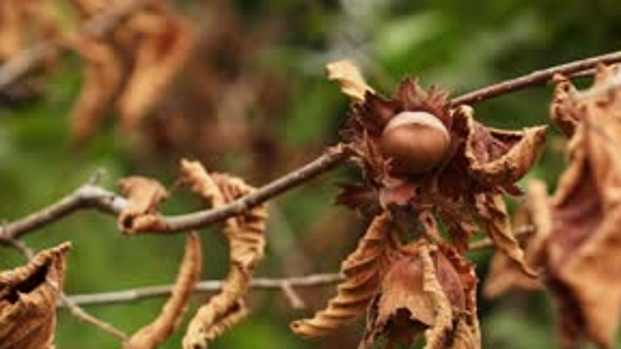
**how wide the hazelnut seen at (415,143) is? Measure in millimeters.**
16 mm

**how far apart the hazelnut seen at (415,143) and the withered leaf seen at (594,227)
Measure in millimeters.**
90 mm

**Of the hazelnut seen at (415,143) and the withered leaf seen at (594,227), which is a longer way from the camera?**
the hazelnut

